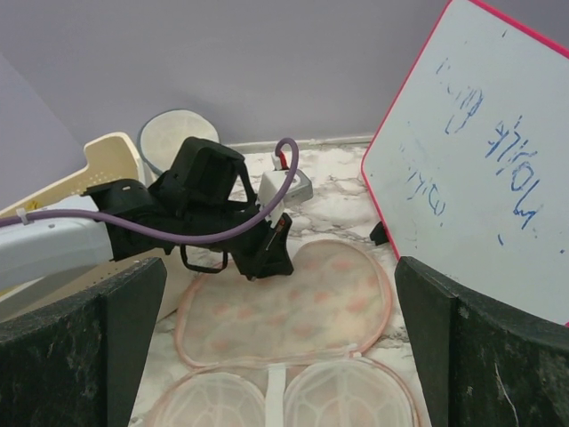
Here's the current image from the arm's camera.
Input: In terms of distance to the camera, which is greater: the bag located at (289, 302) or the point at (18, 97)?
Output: point at (18, 97)
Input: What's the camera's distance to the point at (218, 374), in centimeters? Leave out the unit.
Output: 51.6
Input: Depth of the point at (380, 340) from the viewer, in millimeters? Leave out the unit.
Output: 483
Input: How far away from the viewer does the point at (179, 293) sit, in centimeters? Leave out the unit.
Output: 58.7
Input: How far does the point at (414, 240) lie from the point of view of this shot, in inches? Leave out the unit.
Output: 19.5
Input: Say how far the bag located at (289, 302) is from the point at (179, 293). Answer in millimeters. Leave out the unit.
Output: 169
